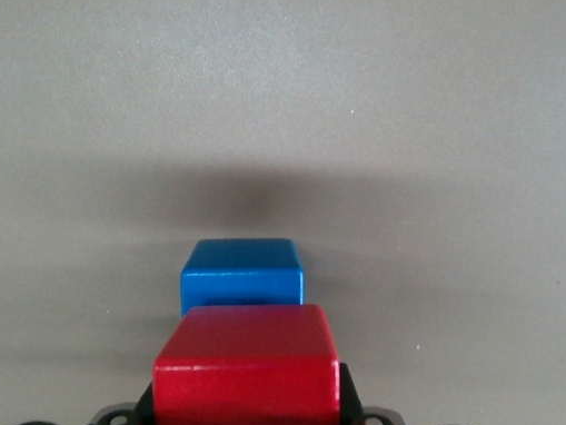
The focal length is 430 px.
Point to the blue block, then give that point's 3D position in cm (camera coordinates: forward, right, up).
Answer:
[241,275], at (17.1, -1.6, -2.5)

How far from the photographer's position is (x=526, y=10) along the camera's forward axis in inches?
8.04

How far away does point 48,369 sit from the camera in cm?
22.5

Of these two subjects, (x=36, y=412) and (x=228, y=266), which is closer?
(x=228, y=266)

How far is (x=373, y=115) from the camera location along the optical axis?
0.209 meters

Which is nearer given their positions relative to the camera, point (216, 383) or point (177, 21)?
point (216, 383)

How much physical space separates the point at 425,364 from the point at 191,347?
0.533ft

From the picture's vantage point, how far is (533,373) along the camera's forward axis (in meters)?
0.243

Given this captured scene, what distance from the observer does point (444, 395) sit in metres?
0.243

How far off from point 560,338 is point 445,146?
5.26 inches

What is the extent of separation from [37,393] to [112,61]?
177mm

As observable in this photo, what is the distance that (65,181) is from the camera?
0.207m

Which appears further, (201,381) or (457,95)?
(457,95)

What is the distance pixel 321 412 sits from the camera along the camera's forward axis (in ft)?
0.388

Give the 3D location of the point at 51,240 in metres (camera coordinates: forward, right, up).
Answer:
(0.212, -0.114, -0.014)

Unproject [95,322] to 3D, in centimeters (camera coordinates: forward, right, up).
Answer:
(22.1, -9.7, -5.7)

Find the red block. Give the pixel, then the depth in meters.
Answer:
[246, 372], 0.118 meters

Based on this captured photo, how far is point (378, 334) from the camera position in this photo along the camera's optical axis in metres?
0.232

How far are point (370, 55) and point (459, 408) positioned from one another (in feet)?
0.666
